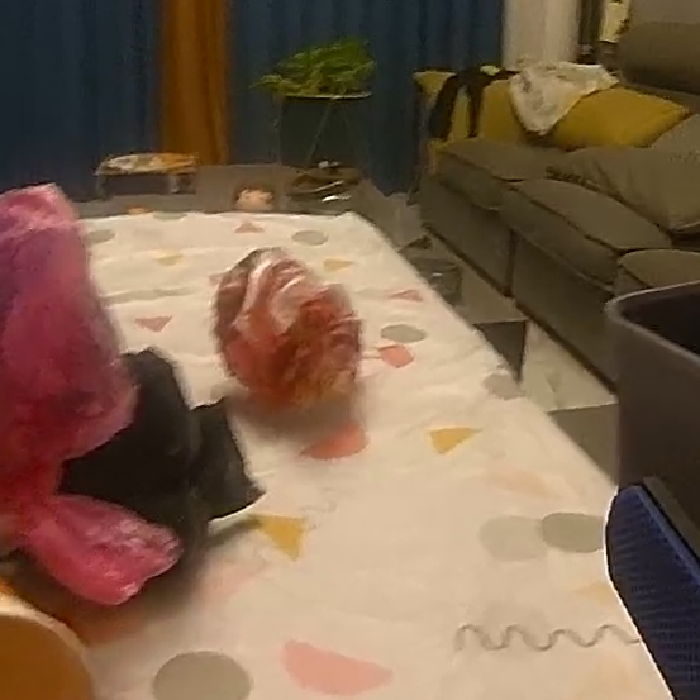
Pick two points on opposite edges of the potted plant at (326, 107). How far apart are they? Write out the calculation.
Real size ≈ 19.0 cm
Edges: (276, 122), (368, 95)
Size in the image = sqrt((368 - 276)^2 + (122 - 95)^2) = 96 px
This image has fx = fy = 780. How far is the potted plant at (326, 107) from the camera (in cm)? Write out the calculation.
Depth = focal length * real size / size in the image = 780 * 19.0 / 96 = 154.4 cm
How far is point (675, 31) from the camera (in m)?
2.503
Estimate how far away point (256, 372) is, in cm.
40.7
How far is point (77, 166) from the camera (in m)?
3.323
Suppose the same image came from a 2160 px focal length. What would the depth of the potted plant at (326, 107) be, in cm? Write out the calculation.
Depth = focal length * real size / size in the image = 2160 * 19.0 / 96 = 427.5 cm
